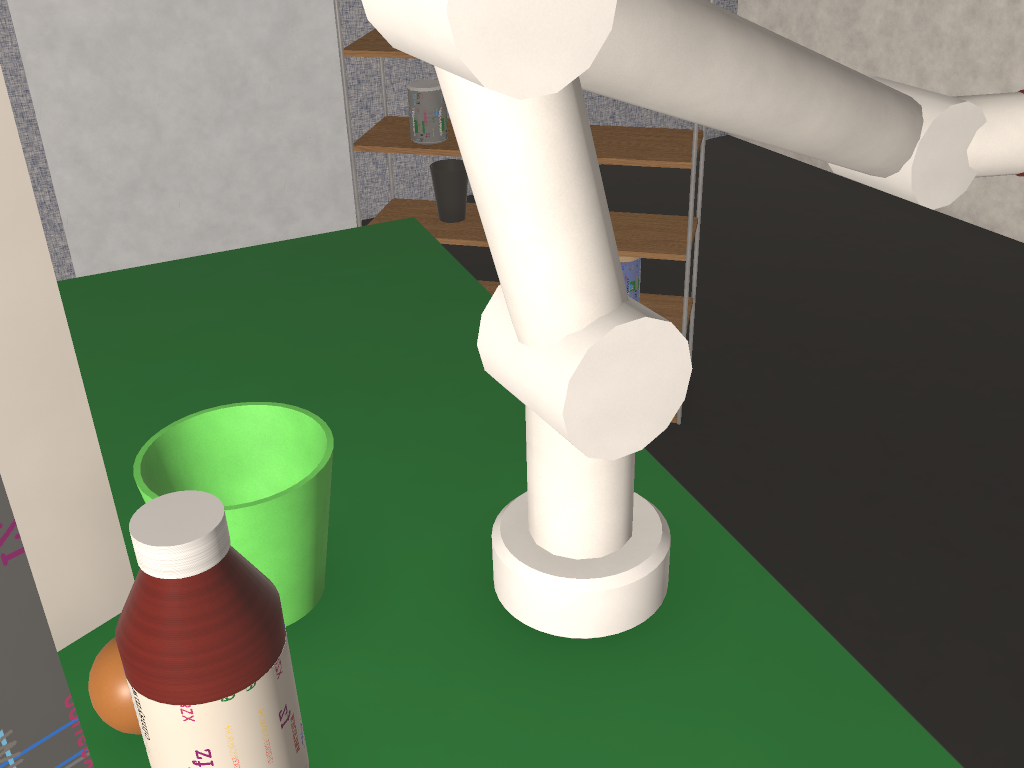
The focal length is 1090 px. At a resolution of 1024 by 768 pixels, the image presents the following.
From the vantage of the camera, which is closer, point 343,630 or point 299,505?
point 299,505

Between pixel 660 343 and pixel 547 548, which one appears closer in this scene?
pixel 660 343

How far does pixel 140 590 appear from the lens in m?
0.354

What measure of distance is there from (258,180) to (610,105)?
1.482m

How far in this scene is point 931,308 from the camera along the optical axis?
269.8cm

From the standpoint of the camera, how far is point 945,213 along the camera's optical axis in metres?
3.233

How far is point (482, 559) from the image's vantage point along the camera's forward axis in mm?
544

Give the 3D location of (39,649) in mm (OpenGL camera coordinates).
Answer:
(-141, -79, -324)

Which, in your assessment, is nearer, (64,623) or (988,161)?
(64,623)

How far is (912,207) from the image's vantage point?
3.288 m

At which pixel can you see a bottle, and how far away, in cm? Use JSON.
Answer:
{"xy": [206, 645], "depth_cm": 35.0}

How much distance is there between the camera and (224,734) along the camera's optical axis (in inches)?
14.36

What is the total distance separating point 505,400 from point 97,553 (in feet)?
0.879

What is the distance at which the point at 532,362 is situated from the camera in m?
0.439

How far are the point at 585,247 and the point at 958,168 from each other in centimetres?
34.1

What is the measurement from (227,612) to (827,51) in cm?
347.0

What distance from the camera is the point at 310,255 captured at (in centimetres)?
88.5

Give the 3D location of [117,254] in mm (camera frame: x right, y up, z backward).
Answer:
(-911, 299, -2509)
